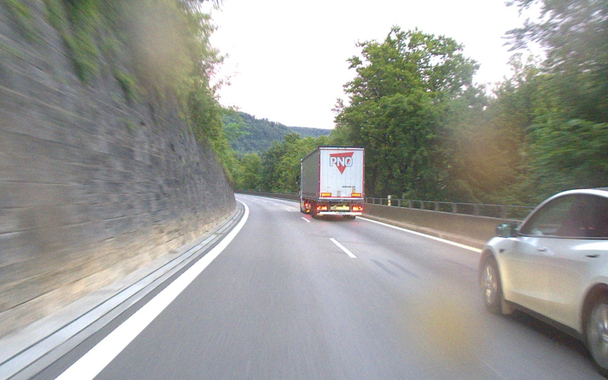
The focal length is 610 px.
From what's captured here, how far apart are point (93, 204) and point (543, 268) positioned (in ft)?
21.9

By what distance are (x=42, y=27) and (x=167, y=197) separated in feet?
24.2

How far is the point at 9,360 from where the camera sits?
531 cm

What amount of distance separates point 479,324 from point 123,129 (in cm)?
866

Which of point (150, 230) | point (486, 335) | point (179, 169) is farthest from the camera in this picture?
point (179, 169)

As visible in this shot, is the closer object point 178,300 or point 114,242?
point 178,300

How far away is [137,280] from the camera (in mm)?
10183

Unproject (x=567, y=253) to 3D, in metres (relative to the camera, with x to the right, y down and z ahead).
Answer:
(2.66, 0.61, 6.19)

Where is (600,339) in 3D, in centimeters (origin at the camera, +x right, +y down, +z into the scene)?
(272, 130, 562)

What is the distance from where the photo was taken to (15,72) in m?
7.69

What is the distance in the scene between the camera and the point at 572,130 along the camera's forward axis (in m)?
24.8

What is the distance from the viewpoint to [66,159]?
28.8 feet

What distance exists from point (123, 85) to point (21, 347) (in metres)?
8.94

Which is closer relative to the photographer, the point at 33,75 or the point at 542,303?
the point at 542,303

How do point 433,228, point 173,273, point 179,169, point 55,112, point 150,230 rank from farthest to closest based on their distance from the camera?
point 433,228 → point 179,169 → point 150,230 → point 173,273 → point 55,112

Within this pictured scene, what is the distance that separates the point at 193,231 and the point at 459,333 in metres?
13.3

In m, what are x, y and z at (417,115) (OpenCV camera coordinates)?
(9.17, -5.70, 49.07)

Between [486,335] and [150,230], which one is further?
[150,230]

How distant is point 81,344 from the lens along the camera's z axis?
235 inches

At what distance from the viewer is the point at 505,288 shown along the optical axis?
7.74 metres

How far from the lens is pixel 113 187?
432 inches

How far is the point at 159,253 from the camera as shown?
532 inches

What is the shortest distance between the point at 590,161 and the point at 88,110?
740 inches
